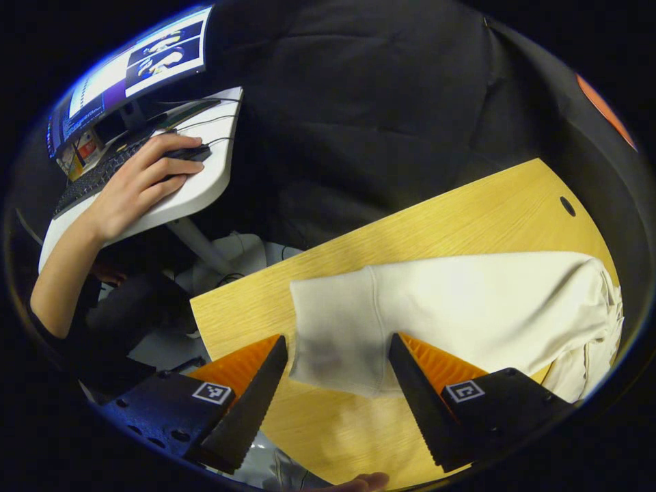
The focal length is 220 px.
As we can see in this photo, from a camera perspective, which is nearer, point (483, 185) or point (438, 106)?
point (483, 185)

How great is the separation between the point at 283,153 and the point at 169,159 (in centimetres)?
60.5

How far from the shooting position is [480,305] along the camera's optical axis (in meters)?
0.148

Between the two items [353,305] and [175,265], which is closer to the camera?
[353,305]

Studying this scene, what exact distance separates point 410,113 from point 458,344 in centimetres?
65.3

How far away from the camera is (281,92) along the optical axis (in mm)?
496

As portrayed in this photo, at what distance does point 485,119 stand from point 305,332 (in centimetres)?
74.9

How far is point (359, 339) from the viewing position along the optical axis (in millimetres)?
143

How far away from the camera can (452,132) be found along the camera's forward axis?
50.8 cm

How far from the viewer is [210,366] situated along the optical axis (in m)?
0.087

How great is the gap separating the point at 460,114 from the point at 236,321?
2.432 ft

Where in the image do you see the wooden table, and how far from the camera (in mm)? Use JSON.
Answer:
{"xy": [452, 219], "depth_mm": 196}

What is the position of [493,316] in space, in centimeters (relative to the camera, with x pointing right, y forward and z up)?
(14.5, 14.2, -6.9)

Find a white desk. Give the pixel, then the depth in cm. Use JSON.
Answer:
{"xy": [206, 191], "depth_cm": 21.7}

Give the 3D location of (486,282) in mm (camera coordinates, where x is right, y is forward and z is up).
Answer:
(143, 158, -37)

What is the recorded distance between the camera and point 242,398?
0.065 m

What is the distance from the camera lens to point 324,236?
1.103 metres

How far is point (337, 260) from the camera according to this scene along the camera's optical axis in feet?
0.572

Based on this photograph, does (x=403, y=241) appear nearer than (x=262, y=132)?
Yes
